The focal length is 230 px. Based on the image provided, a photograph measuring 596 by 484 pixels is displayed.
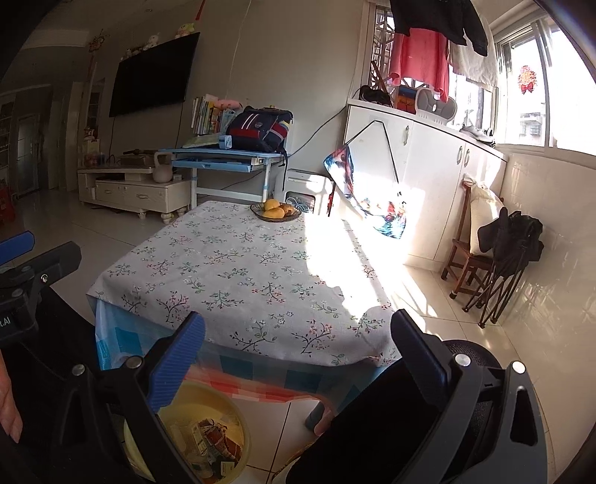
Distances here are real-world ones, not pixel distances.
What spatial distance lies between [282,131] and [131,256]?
109.9cm

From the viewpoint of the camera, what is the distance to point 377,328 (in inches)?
10.97

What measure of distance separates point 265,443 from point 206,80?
2.204 m

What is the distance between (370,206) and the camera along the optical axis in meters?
1.317

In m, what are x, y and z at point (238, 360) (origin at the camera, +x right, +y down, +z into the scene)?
(-0.092, 0.169, 0.315)

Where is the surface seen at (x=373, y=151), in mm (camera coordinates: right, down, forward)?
(445, -589, 1219)

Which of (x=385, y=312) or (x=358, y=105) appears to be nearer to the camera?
(x=385, y=312)

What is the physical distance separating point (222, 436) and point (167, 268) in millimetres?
380

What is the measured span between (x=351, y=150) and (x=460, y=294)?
45.63 inches

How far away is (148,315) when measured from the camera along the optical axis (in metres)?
0.276

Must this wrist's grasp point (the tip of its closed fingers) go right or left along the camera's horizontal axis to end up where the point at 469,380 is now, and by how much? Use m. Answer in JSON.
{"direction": "right", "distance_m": 0.054}

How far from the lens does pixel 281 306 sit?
30.4 cm

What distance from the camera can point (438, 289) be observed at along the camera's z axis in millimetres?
1243

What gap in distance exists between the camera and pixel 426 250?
1.403 meters

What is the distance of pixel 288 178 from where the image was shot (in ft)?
4.566

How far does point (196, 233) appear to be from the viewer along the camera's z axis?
48.5cm

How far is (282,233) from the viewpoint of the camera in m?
0.549

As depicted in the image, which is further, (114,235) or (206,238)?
(114,235)

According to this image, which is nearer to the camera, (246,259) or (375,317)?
(375,317)

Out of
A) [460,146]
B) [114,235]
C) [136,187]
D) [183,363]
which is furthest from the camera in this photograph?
[136,187]

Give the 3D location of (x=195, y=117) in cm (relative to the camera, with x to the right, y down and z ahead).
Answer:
(-74.9, -97.0, 134.7)

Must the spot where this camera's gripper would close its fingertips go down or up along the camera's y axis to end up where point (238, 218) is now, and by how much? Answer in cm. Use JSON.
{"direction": "up", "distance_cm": 12.4}

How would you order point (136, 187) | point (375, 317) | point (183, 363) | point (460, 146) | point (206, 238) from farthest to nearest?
1. point (136, 187)
2. point (460, 146)
3. point (206, 238)
4. point (375, 317)
5. point (183, 363)

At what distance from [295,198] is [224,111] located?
2.799 ft

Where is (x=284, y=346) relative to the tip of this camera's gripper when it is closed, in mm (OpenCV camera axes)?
(-19, 86, 145)

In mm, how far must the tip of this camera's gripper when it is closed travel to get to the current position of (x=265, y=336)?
165

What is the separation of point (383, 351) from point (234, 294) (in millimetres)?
220
